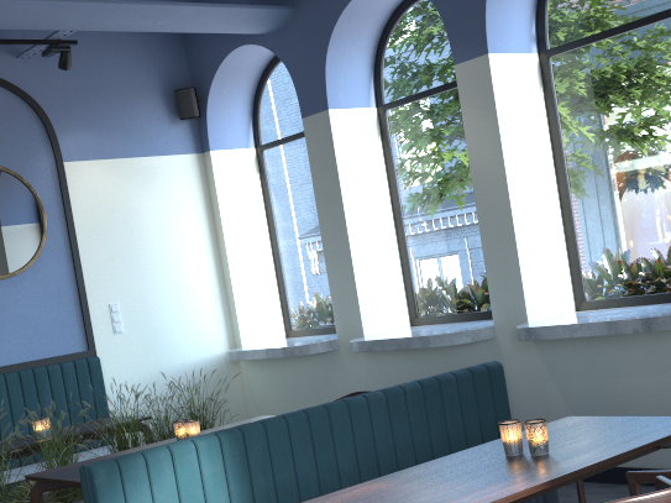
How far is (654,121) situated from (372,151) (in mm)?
2373

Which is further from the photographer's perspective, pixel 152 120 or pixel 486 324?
pixel 152 120

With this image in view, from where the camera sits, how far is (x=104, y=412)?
8.46 m

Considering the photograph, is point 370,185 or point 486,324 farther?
point 370,185

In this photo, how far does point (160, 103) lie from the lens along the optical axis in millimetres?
9212

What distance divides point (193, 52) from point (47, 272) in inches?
90.3

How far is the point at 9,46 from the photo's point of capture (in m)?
8.44

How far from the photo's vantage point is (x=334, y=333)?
29.8 ft

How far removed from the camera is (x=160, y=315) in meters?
8.96

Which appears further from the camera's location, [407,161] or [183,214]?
[183,214]

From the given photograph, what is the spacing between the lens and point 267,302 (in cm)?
953

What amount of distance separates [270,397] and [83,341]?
161 centimetres

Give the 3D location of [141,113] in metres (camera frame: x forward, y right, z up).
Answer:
(9.09, -1.59, 1.13)

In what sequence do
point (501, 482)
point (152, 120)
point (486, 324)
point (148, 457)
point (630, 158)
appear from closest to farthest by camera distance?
point (501, 482) < point (148, 457) < point (630, 158) < point (486, 324) < point (152, 120)

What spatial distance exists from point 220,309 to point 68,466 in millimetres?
4009

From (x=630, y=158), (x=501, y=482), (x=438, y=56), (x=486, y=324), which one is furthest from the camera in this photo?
(x=438, y=56)

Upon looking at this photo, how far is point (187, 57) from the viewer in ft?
30.9

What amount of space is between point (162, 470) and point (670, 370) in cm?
323

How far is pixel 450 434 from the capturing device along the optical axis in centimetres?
499

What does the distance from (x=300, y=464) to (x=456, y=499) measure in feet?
4.16

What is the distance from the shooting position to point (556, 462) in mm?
3601

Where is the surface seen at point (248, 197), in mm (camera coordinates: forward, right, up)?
(9529, -747, 465)

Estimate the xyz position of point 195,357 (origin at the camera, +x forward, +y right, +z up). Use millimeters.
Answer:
(9125, -1167, -889)
